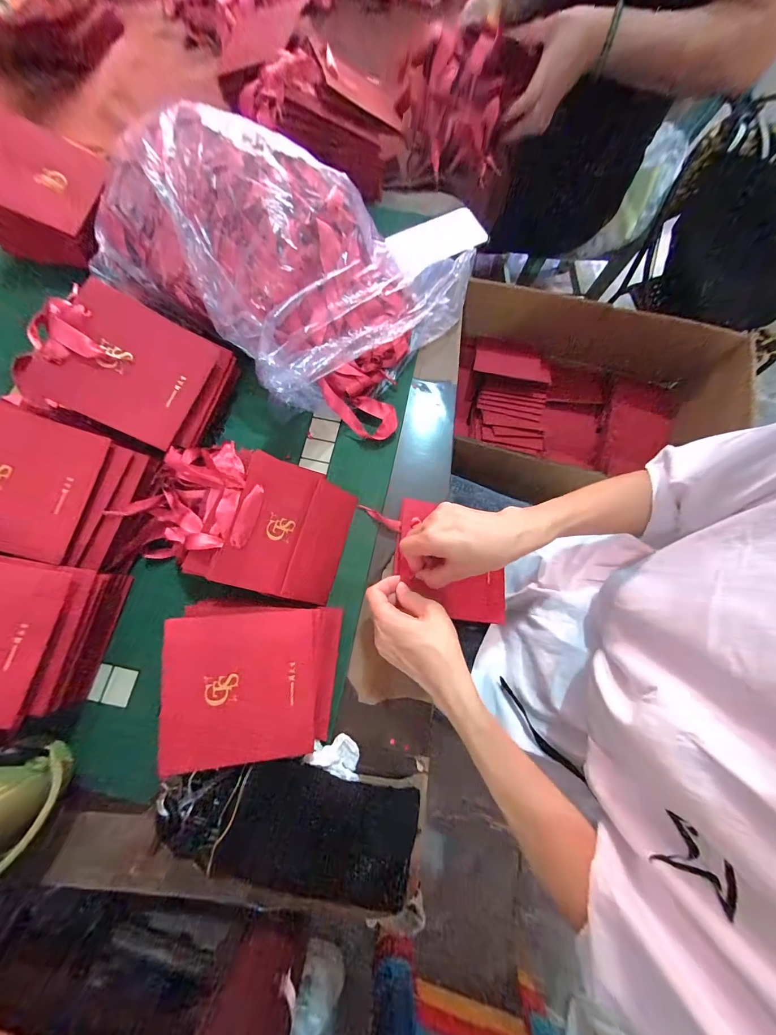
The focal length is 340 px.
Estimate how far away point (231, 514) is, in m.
0.343
